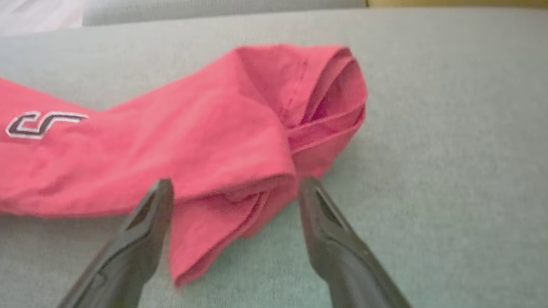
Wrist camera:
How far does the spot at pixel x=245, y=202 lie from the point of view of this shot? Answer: Roughly 0.169 m.
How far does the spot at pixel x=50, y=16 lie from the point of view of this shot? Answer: Roughly 1.389 m.
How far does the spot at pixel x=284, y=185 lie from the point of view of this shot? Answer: Roughly 0.180 m.
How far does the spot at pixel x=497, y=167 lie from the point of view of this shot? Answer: Roughly 0.217 m.
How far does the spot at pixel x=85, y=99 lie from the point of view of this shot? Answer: Roughly 0.272 m.
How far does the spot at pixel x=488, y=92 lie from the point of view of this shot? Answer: Roughly 0.270 m.
